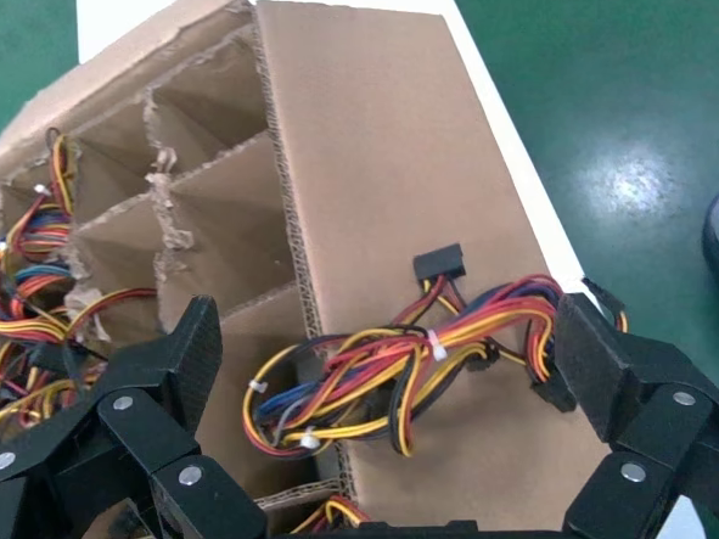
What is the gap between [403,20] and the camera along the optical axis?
1.108ft

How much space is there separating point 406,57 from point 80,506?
11.63 inches

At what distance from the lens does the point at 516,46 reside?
1.208 metres

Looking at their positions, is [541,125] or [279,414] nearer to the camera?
[279,414]

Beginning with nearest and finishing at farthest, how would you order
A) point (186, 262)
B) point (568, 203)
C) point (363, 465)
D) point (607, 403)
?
1. point (607, 403)
2. point (363, 465)
3. point (186, 262)
4. point (568, 203)

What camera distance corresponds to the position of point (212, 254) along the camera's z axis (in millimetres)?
336

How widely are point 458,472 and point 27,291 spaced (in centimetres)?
30.0

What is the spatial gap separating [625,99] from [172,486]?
4.023 ft

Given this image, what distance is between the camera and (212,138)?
40.1cm

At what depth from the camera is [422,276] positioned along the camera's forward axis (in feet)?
0.809

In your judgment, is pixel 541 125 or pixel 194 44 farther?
pixel 541 125

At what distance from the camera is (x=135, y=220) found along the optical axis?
1.134 feet

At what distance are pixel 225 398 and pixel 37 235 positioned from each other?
0.580 ft

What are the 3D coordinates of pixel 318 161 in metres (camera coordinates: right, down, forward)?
(-0.021, -0.055, 0.274)

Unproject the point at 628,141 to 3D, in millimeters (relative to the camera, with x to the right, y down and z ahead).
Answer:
(537, -255, 1066)

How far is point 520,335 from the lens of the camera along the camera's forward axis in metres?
0.253

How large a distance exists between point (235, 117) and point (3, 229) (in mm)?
193

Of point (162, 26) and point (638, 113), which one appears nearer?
point (162, 26)

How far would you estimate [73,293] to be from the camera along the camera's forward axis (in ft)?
1.115

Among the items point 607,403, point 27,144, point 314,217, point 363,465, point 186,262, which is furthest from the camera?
point 27,144

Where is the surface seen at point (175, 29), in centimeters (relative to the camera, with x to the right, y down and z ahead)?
(-11.8, -15.4, 34.0)

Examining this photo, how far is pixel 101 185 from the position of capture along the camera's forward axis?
0.383 metres

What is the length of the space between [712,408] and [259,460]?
24.7 centimetres
